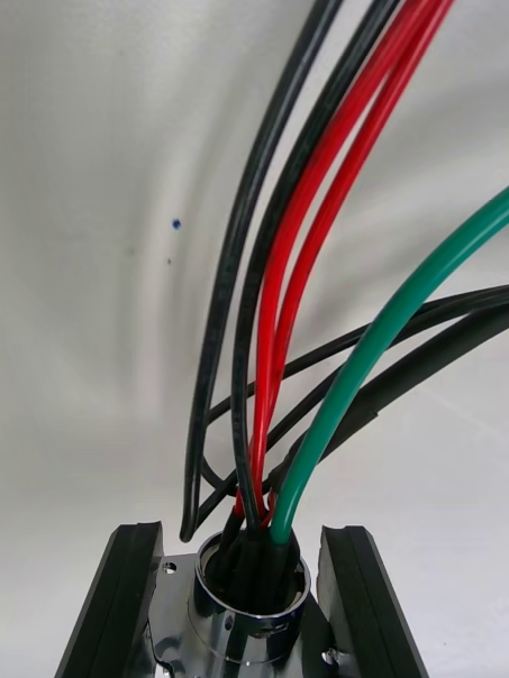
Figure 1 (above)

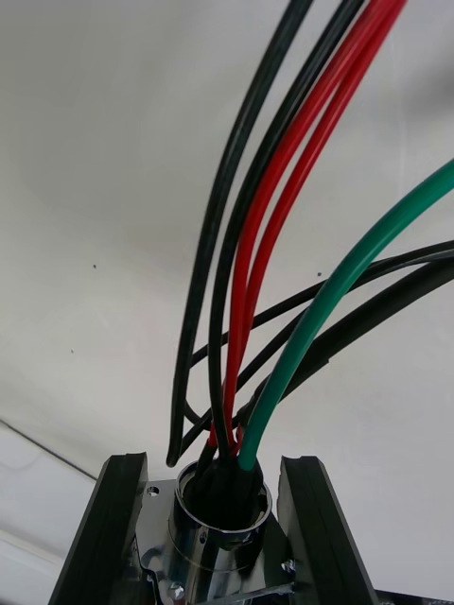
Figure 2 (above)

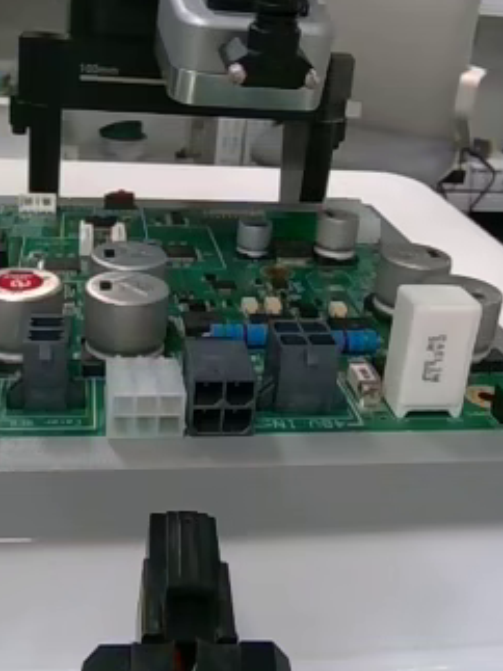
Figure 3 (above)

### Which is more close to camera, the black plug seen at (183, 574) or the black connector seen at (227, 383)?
the black plug

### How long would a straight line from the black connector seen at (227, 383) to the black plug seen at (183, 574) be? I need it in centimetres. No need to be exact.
4 centimetres

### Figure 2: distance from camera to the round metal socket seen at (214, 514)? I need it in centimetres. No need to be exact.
9 centimetres

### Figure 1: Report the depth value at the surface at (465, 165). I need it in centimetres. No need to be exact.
11 centimetres

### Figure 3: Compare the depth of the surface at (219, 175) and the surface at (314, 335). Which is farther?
the surface at (219, 175)

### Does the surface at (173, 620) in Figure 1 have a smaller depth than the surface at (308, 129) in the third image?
yes

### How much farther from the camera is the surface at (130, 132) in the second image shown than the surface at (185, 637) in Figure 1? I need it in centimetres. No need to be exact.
4 centimetres

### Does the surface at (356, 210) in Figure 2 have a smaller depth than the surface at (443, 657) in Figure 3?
yes

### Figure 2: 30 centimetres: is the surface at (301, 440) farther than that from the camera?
no

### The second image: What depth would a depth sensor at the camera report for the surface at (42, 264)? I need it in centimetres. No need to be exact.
19 centimetres

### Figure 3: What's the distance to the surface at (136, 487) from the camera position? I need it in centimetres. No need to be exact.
15 centimetres

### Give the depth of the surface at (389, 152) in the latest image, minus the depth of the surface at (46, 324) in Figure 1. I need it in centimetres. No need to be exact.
200 centimetres

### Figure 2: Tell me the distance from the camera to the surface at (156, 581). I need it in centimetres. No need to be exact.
8 centimetres

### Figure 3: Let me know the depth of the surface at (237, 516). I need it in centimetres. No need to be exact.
15 centimetres

